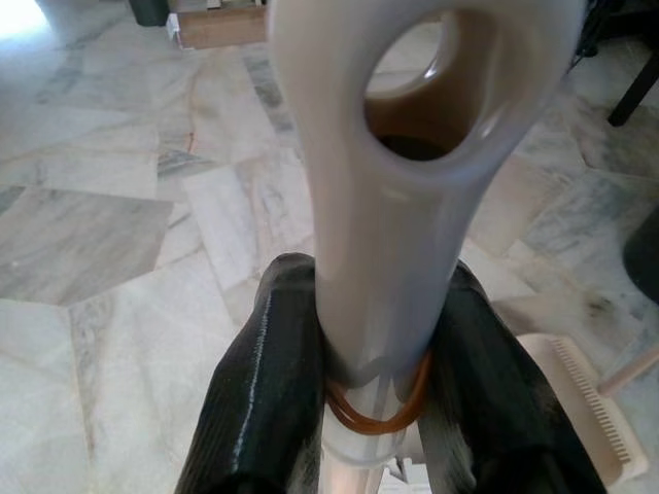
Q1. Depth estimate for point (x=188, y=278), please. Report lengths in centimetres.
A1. 92.8 centimetres

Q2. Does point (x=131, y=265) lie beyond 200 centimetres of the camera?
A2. nope

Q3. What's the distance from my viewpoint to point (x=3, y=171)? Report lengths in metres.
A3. 1.094 metres

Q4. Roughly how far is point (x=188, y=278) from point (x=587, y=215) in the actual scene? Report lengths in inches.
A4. 37.7 inches

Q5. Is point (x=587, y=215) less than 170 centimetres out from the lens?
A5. yep

